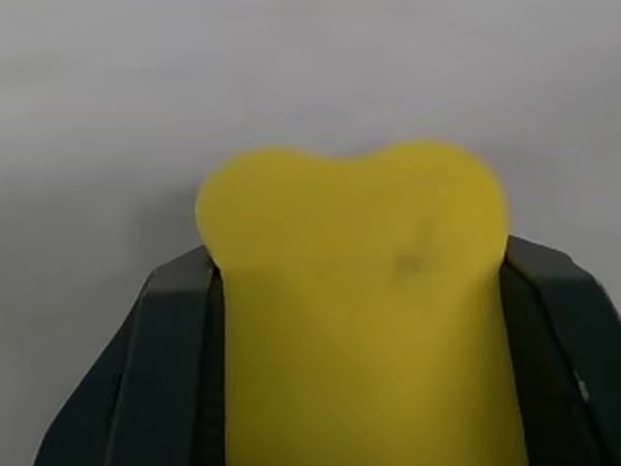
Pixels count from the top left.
The depth of the point at <412, 5> is 13.0 cm.
The picture puts the eraser at pixel <360, 378> at a depth of 8.5 cm.
By my estimate, the point at <435, 231> is 9.1 cm from the camera.
Out of the point at <368, 199> and the point at <605, 342>, the one further from the camera is the point at <368, 199>.
The segment joining the eraser at pixel <360, 378> and the point at <605, 342> has a length of 2.5 cm.
